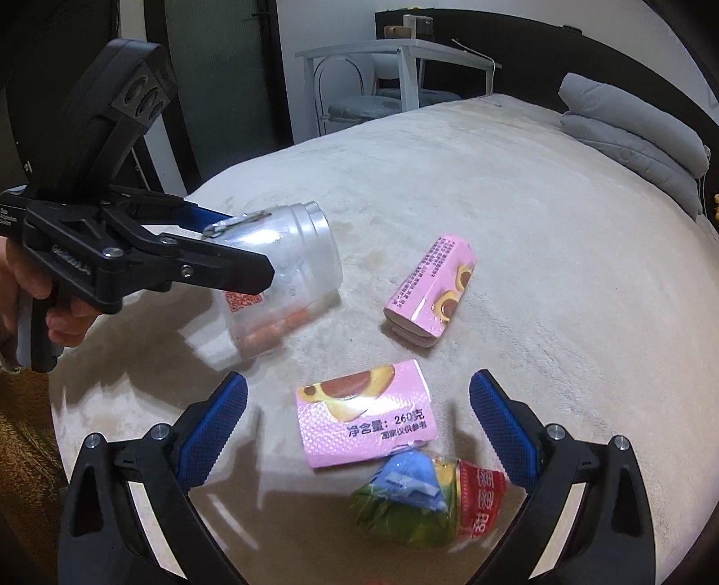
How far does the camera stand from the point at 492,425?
0.084 m

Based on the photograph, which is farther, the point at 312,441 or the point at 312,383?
the point at 312,383

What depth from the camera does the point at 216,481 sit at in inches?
4.40

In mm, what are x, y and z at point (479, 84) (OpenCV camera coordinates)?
(740, -1279, 1154)

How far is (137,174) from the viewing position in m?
0.808

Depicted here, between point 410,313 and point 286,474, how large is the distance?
0.107 metres

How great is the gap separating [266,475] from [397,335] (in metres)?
0.111

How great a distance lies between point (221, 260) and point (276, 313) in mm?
54

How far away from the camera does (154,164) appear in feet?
3.068

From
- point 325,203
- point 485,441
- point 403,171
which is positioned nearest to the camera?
point 485,441

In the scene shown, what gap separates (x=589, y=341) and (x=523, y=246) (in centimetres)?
10.3

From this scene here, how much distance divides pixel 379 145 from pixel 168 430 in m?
0.428

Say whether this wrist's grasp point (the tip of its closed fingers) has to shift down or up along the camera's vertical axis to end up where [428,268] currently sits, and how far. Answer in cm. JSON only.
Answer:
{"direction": "up", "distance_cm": 5.4}

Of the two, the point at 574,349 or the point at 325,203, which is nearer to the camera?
the point at 574,349

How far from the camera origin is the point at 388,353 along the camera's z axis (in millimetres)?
156

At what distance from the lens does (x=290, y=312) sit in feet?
0.510

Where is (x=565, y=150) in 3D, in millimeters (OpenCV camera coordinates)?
(524, -371, 462)

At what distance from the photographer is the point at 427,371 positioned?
0.147 metres

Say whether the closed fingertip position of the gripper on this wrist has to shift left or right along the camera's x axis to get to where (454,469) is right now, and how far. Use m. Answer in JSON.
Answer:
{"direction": "right", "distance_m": 0.044}

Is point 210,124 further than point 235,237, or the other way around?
point 210,124

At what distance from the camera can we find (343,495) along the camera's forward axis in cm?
10.9

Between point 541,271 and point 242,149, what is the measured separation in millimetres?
1560

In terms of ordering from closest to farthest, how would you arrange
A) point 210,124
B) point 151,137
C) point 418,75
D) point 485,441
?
point 485,441, point 151,137, point 210,124, point 418,75

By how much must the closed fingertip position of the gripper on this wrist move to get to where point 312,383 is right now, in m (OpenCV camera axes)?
(-0.025, 0.011, 0.020)

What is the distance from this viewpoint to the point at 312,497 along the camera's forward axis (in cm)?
10.9

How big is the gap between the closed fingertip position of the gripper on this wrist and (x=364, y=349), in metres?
0.031

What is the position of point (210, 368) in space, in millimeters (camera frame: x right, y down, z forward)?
(-94, 45, 157)
